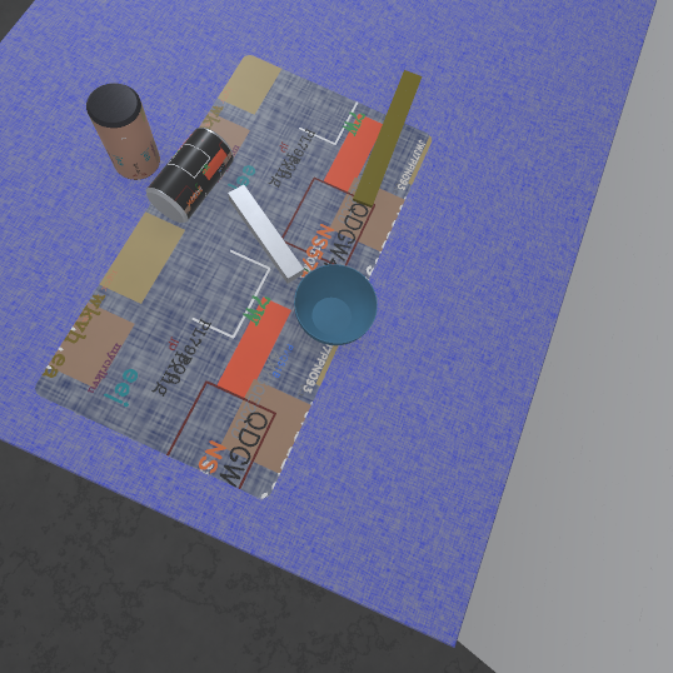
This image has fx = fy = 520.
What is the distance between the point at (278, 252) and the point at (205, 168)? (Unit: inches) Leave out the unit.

5.8

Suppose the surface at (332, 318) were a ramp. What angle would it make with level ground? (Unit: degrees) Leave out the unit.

0

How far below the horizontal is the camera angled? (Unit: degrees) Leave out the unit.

73

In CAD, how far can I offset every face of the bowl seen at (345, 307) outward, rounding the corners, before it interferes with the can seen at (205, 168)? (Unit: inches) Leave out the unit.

7.2

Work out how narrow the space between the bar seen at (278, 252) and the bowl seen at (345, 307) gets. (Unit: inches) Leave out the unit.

1.1

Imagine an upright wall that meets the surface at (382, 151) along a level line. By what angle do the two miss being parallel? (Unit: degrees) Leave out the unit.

90

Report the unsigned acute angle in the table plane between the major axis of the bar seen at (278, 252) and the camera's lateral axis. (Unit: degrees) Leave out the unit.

55

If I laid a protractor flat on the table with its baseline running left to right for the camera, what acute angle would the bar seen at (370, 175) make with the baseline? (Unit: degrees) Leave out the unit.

70

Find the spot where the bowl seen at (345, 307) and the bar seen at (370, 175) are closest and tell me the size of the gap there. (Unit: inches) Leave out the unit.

5.3

